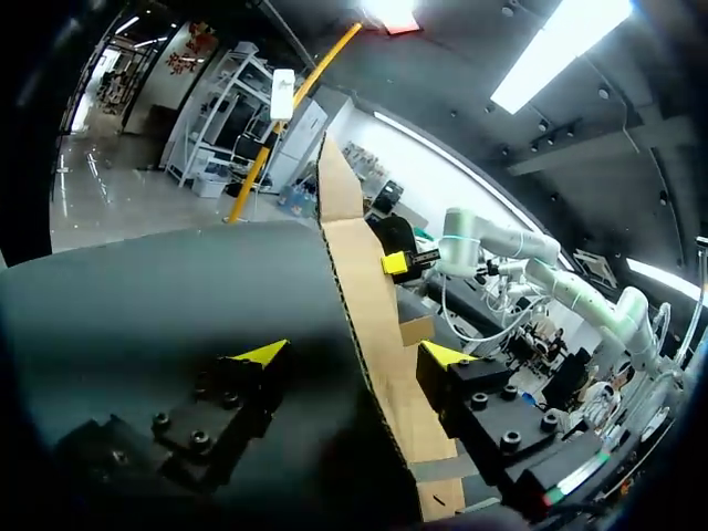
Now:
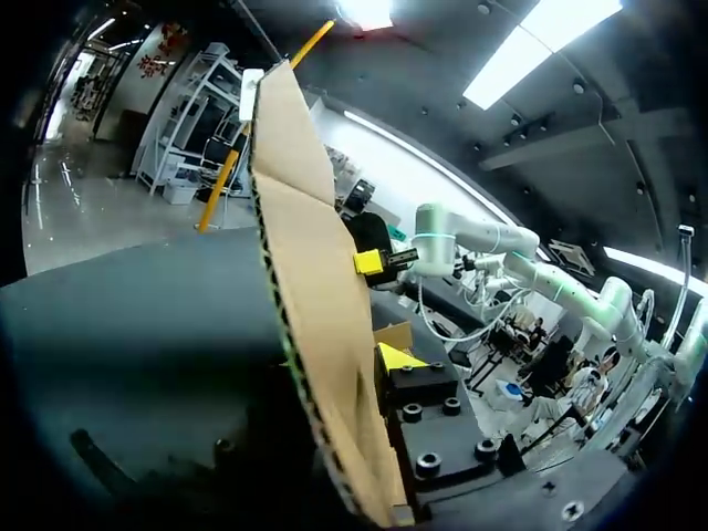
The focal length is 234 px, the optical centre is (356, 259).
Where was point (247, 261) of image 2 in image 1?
[277, 254]
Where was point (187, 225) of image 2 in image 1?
[215, 218]
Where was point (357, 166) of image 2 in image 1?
[387, 167]
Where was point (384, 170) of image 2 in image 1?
[413, 172]
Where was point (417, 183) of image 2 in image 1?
[445, 185]
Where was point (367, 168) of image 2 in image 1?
[396, 170]
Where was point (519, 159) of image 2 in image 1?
[546, 166]
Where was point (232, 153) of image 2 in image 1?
[263, 150]
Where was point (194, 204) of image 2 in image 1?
[223, 198]
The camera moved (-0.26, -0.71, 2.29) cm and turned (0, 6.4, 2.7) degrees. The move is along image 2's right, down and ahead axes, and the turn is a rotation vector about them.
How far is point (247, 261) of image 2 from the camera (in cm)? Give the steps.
Same point in image 1: (277, 254)
Lens distortion: too large to triangulate
Depth by eye ≈ 44.8 cm
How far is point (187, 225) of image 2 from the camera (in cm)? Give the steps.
Same point in image 1: (215, 218)
Lens distortion: too large to triangulate
Depth by eye ≈ 188.9 cm
